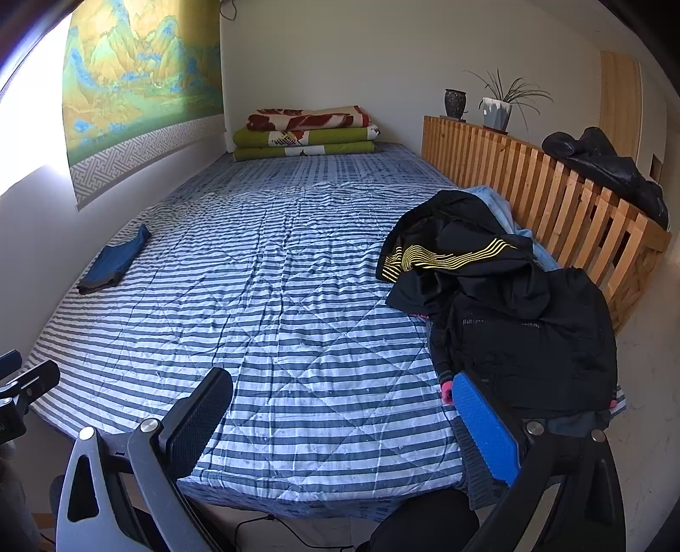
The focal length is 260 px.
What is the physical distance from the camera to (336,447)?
11.06 inches

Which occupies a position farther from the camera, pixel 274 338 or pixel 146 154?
pixel 146 154

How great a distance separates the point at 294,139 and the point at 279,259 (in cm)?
117.7

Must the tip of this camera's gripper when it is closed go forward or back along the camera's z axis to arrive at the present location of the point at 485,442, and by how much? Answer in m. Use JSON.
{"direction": "back", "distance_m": 0.056}

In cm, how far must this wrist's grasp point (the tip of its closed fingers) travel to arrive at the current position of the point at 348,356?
25.9

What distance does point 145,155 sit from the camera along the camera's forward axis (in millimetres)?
791

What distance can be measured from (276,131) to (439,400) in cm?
161.4

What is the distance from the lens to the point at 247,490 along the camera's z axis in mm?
231

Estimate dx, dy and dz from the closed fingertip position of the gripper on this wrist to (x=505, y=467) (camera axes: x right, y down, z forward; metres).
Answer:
(0.050, 0.018, -0.073)

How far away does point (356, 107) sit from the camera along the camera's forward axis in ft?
5.071

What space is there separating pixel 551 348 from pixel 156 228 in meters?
1.152

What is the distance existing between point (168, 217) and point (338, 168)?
810mm

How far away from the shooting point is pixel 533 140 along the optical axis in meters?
1.469

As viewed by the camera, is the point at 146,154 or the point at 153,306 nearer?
the point at 153,306

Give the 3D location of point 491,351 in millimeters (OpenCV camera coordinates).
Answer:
(209, 79, 318)

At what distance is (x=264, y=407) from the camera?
0.321 meters

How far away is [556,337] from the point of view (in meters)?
0.291

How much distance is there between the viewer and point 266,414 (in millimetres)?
314

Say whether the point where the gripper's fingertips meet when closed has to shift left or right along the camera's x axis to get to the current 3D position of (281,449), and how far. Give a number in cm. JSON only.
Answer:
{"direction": "left", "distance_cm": 7.6}

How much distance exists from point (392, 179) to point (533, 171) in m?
0.605

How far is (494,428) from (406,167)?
4.449 feet

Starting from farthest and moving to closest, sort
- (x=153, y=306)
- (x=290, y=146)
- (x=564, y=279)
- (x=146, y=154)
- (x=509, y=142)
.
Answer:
(x=290, y=146) → (x=146, y=154) → (x=509, y=142) → (x=153, y=306) → (x=564, y=279)

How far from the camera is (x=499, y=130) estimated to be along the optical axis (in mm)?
813

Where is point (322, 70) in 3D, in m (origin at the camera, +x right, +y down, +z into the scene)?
(-0.138, -1.641, 1.386)

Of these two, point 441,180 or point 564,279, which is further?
point 441,180

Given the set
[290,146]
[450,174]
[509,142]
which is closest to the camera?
[509,142]

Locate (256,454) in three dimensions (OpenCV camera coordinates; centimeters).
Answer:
(-10.7, 19.8, 27.1)
